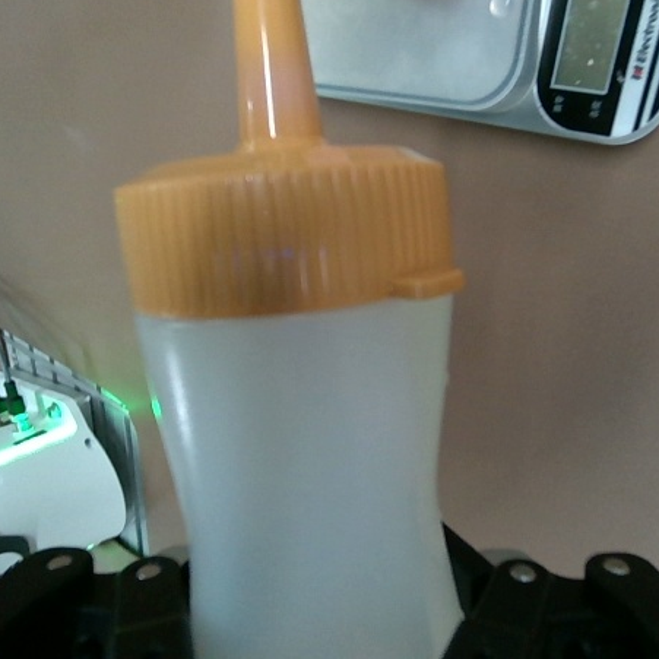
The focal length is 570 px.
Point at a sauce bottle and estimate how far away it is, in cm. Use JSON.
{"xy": [297, 455], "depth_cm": 9.0}
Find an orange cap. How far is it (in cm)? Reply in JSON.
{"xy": [282, 237], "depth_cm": 7.9}
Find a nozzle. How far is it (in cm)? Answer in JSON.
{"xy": [273, 62], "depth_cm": 9.2}
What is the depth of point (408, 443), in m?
0.225
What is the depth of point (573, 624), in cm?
9.7
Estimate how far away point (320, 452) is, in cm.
9.0
